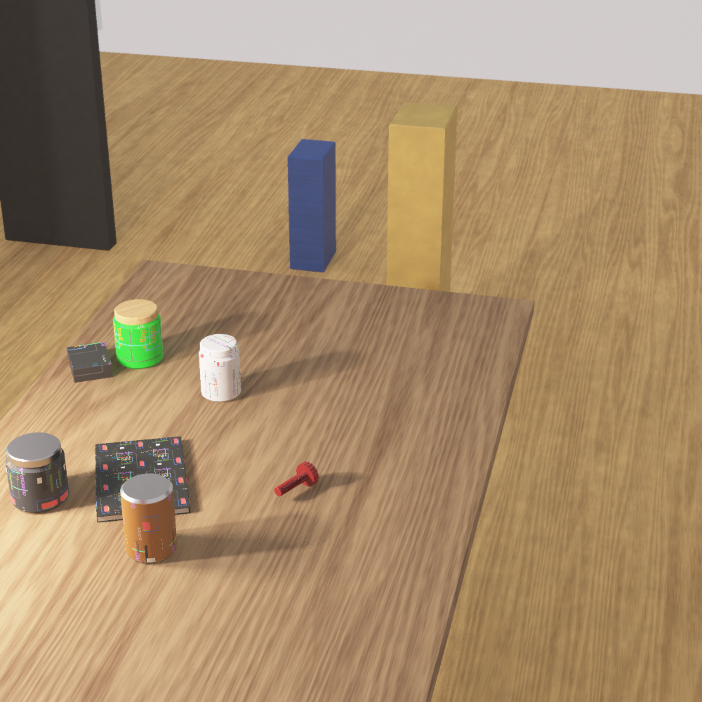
Is it the can at (149, 518) or the box at (89, 362) that's closer to the camera?
A: the can
B: the box
-> A
Does the book at (134, 462) lie beyond 1 meter of the camera?
A: Yes
B: No
-> A
Measure how far the box at (89, 362) and the can at (149, 518) are from each other.
A: 1.0 meters
B: 0.6 meters
-> B
Roughly how far is pixel (160, 275) from the jar at (220, 368) in the actual scene?
A: 0.1 meters
B: 0.5 meters
C: 0.2 meters
D: 1.2 meters
-> B
Need depth of the jar at (220, 368) from the camera.
A: 12.5 meters
B: 2.3 meters
C: 4.0 meters
D: 7.1 meters
-> B
What is the direct line distance between the book at (134, 462) and pixel (526, 520)?
A: 1.4 meters
B: 2.4 meters
C: 7.1 meters
D: 4.1 meters
-> A
I'd like the distance from the camera to pixel (160, 275).
A: 1.9 meters
B: 1.3 meters
C: 0.9 meters
D: 2.8 meters
-> D
Distance of pixel (283, 139) relative to pixel (445, 503)?
A: 2.4 meters
B: 3.8 meters
-> B
